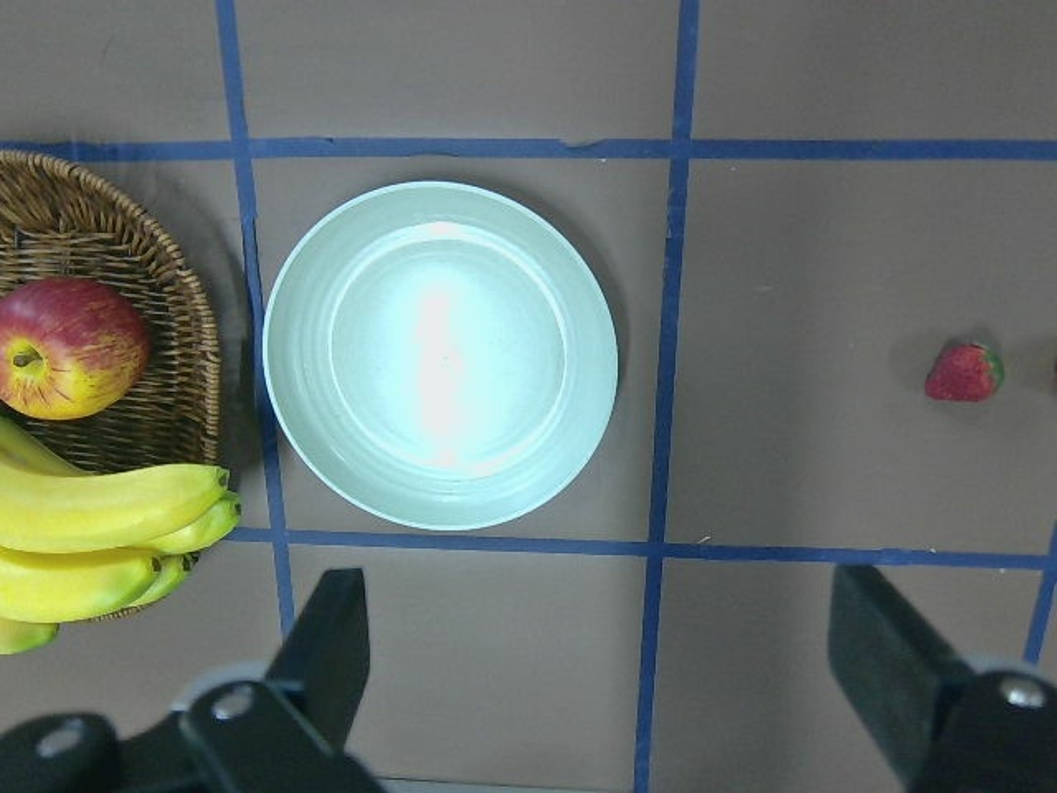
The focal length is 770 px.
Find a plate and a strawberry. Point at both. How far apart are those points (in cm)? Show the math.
Plate: pixel (441, 339), depth ≈ 44.1 cm
Strawberry: pixel (966, 372), depth ≈ 41.0 cm
Offset across the image ≈ 28.4 cm
Depth offset = 44.1 - 41.0 = 3.1 cm
Total distance = sqrt(offset across the image^2 + depth offset^2) = sqrt(28.4^2 + 3.1^2) = 28.6 cm
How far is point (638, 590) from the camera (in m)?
0.489
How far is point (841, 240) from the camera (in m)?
0.418
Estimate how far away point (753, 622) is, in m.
0.490
